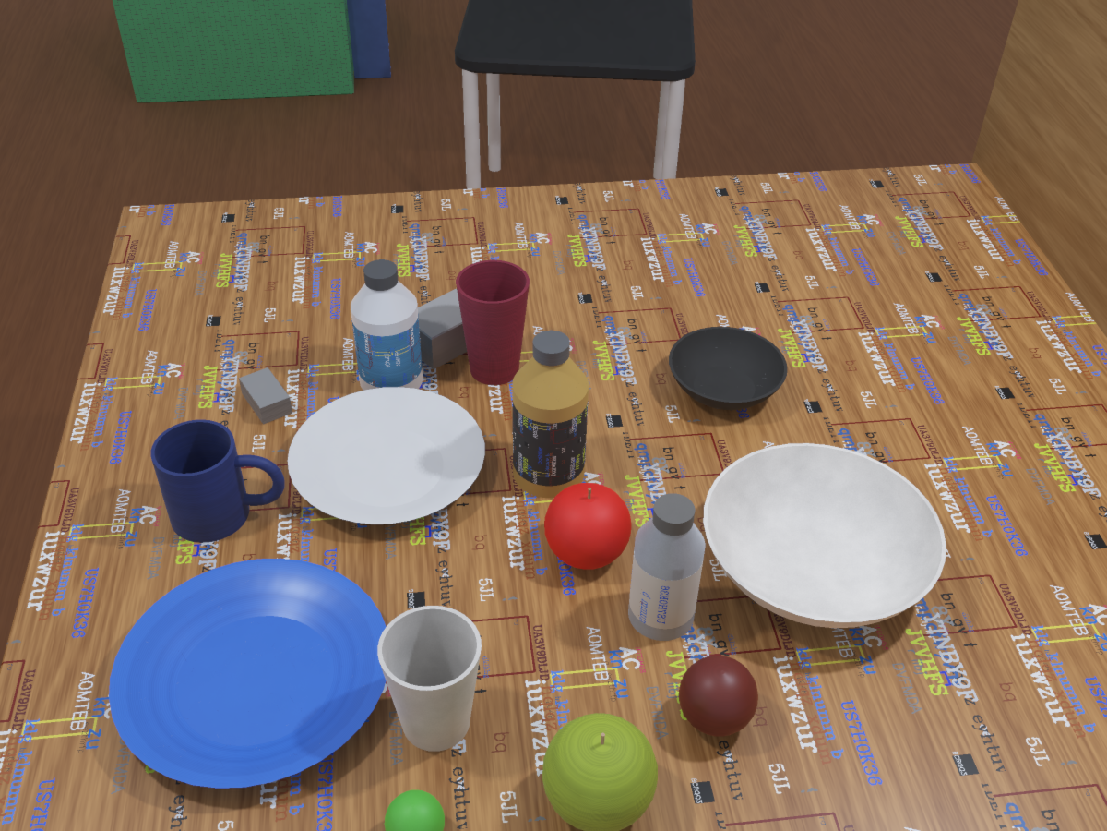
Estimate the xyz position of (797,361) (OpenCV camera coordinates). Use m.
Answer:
(0.243, -0.054, 1.174)

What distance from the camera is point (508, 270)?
43.70 inches

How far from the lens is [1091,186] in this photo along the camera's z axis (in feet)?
4.00

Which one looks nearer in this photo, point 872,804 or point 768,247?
point 872,804

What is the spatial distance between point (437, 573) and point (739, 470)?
0.876 ft

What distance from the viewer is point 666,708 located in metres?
0.87

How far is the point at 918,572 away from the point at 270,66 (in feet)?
7.90

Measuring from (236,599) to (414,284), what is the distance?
1.466 ft

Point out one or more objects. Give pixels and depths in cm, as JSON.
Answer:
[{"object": "mug", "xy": [211, 490], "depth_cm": 95.0}, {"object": "bowl", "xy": [824, 535], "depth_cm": 99.8}]

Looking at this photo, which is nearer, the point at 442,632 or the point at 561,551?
the point at 442,632

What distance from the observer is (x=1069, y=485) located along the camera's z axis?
1.05m

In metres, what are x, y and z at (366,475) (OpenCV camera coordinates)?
(-0.165, 0.053, 1.041)

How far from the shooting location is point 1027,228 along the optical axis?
1.35 metres

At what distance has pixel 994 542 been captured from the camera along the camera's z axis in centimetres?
100.1

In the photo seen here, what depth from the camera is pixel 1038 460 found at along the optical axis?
3.529ft

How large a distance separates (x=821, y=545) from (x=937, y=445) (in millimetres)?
182

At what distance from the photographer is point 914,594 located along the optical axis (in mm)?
913

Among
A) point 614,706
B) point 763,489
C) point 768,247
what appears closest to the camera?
point 614,706
